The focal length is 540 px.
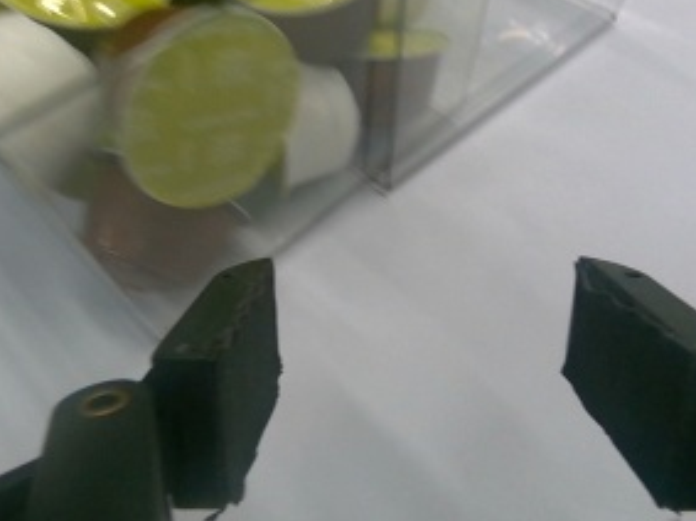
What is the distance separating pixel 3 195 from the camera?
0.728 ft

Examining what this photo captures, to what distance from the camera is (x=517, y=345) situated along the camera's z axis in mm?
182

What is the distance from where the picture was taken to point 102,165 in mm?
160

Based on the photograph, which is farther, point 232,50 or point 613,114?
point 613,114

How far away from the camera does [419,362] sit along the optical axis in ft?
0.59

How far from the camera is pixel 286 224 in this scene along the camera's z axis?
0.21m

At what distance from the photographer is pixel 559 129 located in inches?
9.58

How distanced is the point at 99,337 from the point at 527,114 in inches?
8.05

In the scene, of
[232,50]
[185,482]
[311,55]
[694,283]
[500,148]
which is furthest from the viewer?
[500,148]

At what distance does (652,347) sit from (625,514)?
0.349 ft

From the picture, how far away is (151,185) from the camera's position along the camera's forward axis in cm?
13.6

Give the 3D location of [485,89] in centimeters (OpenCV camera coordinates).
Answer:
(6.6, -8.2, 25.3)

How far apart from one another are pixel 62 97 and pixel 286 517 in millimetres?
131

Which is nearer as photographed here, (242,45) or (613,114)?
(242,45)

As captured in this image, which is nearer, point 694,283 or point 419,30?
point 419,30

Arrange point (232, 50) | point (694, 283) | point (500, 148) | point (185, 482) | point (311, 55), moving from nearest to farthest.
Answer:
point (185, 482), point (232, 50), point (311, 55), point (694, 283), point (500, 148)

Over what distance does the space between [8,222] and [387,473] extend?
17.2cm

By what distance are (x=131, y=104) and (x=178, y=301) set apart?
0.290 ft

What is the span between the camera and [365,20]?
0.17 metres

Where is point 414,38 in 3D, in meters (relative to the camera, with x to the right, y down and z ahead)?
(0.022, -0.072, 0.172)

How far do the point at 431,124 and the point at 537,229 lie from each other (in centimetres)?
6.3

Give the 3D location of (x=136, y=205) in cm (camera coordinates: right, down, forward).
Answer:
(-6.1, -1.6, 15.9)

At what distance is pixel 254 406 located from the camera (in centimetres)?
8.2
